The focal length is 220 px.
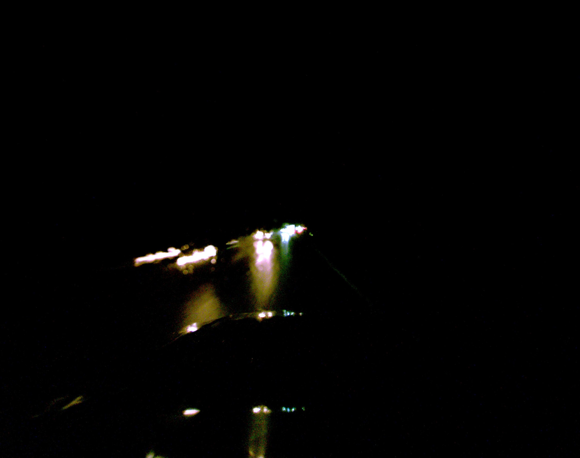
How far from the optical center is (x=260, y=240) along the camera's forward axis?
29.5m

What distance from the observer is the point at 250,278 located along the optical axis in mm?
6765

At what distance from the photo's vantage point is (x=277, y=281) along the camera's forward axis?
6544 millimetres

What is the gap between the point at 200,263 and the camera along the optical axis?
796cm

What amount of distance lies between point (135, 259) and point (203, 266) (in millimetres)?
6145

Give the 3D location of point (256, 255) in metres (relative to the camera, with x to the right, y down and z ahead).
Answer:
(-2.16, 1.56, 12.55)

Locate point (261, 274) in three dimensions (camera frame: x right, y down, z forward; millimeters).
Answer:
(-1103, 1551, 7281)

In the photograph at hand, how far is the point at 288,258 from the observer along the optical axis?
37.0 ft

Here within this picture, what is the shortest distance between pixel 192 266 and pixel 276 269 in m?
3.05

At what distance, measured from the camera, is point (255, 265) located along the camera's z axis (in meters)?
9.12

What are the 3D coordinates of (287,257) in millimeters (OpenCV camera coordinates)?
(-368, 1547, 11453)

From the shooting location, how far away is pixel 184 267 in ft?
25.5

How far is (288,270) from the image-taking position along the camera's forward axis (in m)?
8.06

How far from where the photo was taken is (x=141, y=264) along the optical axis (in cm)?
987
